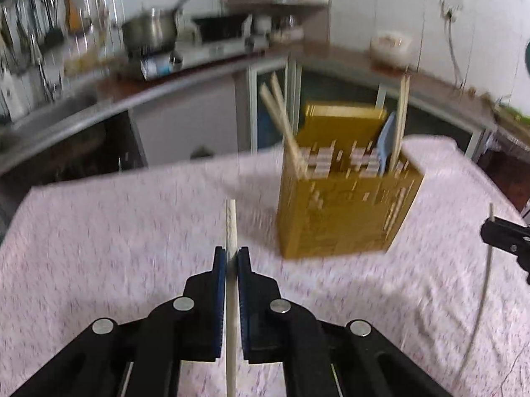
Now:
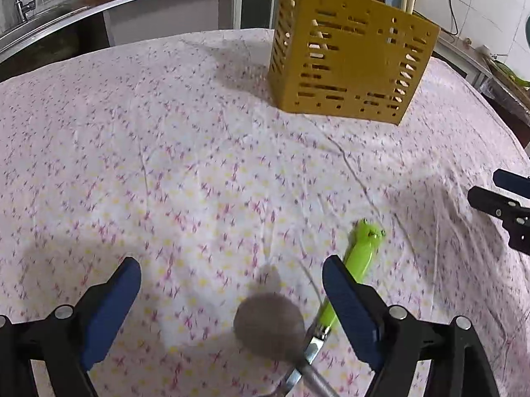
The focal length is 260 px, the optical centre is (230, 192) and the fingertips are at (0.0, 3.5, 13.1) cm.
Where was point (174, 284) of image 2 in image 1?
[206, 395]
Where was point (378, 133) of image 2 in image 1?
[365, 269]
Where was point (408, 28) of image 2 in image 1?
[392, 186]
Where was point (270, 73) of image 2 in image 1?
[278, 219]
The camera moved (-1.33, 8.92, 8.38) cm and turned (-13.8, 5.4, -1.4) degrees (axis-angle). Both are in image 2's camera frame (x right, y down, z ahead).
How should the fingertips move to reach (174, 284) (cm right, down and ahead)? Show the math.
In image 1: (206, 395)
Lens distortion: too large to triangulate
Depth ≈ 14.4 cm
Right of the camera ≈ -3.3 cm
Down from the camera ≈ 5.5 cm
Offset = (right, down, depth) − fingertips = (-3.3, 5.5, 14.4) − (0.0, 3.5, 13.1) = (-3.3, 2.0, 1.3) cm
Between the fingers? no
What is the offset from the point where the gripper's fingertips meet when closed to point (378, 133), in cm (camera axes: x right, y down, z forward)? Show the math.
In image 1: (365, 269)
Lens distortion: too large to triangulate
Depth ≈ 23.3 cm
Right of the camera ≈ 15.4 cm
Down from the camera ≈ -6.1 cm
Offset = (right, down, depth) − fingertips = (15.4, -6.1, 23.3) − (0.0, 3.5, 13.1) = (15.4, -9.6, 10.2) cm
Between the fingers? no
